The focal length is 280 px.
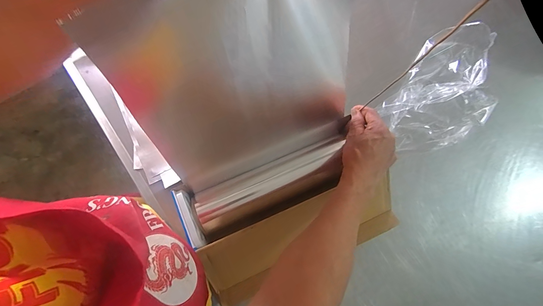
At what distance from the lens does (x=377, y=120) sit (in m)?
0.44

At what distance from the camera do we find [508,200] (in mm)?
560

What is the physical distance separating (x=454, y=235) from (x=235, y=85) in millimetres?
506

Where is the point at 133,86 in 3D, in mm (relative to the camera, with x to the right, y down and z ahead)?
(-153, -73, 306)

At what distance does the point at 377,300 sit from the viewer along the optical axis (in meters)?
0.50

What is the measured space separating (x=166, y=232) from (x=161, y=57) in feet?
0.73

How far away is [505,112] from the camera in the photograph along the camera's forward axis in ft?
2.05

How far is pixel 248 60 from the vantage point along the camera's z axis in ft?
1.13

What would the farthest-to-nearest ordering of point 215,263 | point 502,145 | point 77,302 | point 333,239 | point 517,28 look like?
point 517,28, point 502,145, point 215,263, point 333,239, point 77,302

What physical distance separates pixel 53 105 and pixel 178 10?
1.49 m

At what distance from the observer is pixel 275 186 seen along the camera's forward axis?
0.49m

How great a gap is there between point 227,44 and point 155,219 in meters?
0.24

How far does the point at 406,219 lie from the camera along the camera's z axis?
54.7cm

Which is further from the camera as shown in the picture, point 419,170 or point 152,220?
point 419,170

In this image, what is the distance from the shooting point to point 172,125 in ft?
1.18

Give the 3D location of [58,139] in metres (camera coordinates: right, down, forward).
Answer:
(-1.047, -0.064, 1.355)

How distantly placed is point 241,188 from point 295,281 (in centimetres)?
21.7

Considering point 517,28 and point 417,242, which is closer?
point 417,242

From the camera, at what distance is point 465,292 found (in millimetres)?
506

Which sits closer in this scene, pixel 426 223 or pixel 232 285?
pixel 232 285

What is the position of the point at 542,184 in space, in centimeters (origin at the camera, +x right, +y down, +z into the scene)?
(55.5, 6.5, 56.7)

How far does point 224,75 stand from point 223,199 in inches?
8.90

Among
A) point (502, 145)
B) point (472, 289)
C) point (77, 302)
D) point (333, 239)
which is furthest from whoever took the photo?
point (502, 145)
